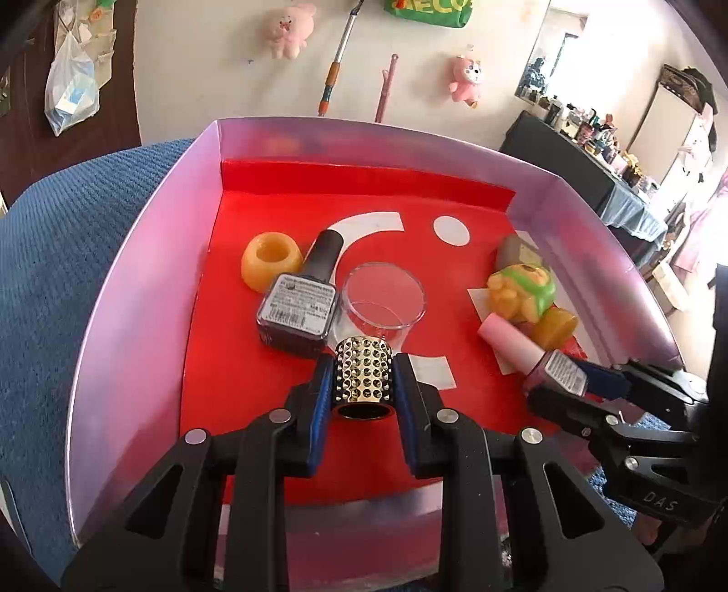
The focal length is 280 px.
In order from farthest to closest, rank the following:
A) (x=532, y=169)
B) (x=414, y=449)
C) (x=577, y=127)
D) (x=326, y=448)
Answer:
(x=577, y=127) → (x=532, y=169) → (x=326, y=448) → (x=414, y=449)

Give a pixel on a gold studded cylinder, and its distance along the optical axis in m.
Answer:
[363,371], 0.107 m

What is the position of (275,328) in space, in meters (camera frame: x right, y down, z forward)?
(-0.037, 0.016, 0.118)

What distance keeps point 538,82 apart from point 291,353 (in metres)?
1.683

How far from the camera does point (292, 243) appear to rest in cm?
15.3

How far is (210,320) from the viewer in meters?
0.130

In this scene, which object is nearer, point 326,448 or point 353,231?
point 326,448

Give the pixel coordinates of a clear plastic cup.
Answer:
(382, 305)

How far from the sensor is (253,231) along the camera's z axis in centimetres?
17.4

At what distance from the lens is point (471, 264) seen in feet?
0.652

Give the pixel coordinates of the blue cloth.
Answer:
[68, 255]

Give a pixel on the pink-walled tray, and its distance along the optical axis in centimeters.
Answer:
(137, 255), 7.6 centimeters

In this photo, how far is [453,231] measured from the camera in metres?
0.216

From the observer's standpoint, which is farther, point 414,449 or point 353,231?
point 353,231

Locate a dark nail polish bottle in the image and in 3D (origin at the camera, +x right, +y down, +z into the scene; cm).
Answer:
(300,305), at (-2.7, 0.7, 12.5)

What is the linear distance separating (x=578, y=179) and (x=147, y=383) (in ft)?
4.437

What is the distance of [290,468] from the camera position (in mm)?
65

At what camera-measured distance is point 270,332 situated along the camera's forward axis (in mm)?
121

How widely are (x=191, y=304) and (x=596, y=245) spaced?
311 mm

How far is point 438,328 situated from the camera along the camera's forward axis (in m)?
0.159

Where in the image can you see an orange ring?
(271, 260)

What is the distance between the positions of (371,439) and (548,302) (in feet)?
0.411

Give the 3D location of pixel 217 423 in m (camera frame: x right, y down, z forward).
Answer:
(-0.062, 0.057, 0.100)
